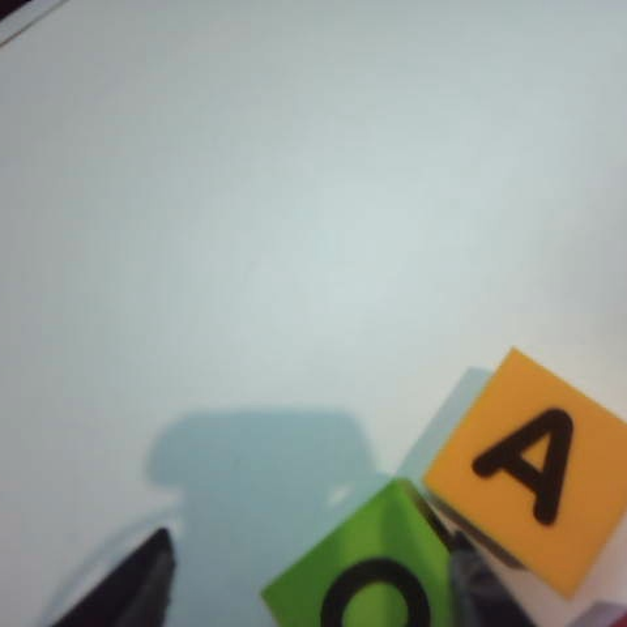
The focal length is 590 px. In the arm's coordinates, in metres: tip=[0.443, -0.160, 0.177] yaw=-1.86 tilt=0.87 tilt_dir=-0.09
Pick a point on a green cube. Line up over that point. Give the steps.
Green cube: pixel (369, 580)
Where the gripper would land: (398, 542)
Gap right in the image ~ -0.008 m
Gap up in the image ~ -0.011 m
Image right, in the arm's axes = (cos(yaw), sin(yaw)) = (cos(-1.86), sin(-1.86)) = (-0.285, -0.958)
Image up, in the arm's axes = (-sin(yaw), cos(yaw)) = (0.958, -0.285)
Move = gap right * image right + gap up * image up = -0.008 * (-0.285, -0.958) + (-0.011) * (0.958, -0.285) = (-0.008, 0.011) m
Target = tip + move = (0.443, -0.160) + (-0.008, 0.011) = (0.435, -0.149) m
Length of the move = sqrt((-0.008)**2 + 0.011**2) = 0.014 m
Lined up already (within 0.02 m)? 0.014 < 0.02, so yes
